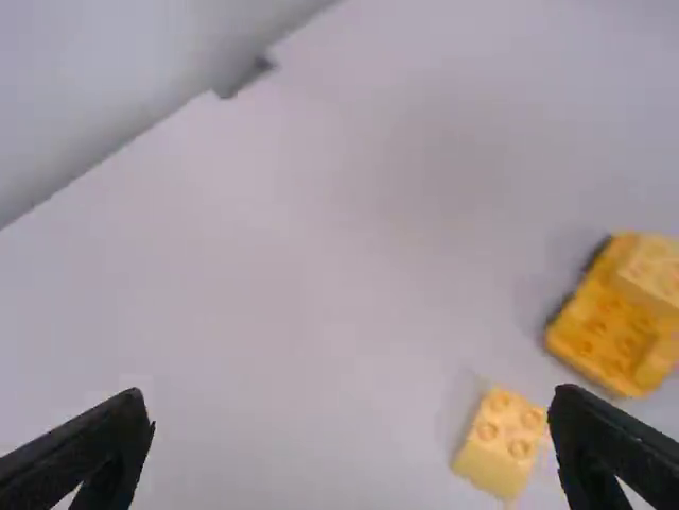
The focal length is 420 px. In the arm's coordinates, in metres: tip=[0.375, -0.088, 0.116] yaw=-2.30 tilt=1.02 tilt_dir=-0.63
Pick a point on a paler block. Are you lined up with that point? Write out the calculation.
Paler block: at (653, 267)
Going straight down, the gripper lands at: (394, 471)
Gap right in the image ≈ 0.147 m
Gap up in the image ≈ 0.092 m
Image right, in the arm's axes = (cos(yaw), sin(yaw)) = (cos(-2.30), sin(-2.30)) = (-0.666, -0.746)
Image up, in the arm's axes = (-sin(yaw), cos(yaw)) = (0.746, -0.666)
Move = gap right · image right + gap up · image up = 0.147 · (-0.666, -0.746) + 0.092 · (0.746, -0.666) = (-0.029, -0.171) m
Goal = tip + move = (0.375, -0.088) + (-0.029, -0.171) = (0.346, -0.259) m
Distance to move = √((-0.029)² + (-0.171)²) = 0.173 m
Lined up (within 0.02 m)? 0.173 ≥ 0.02, so no
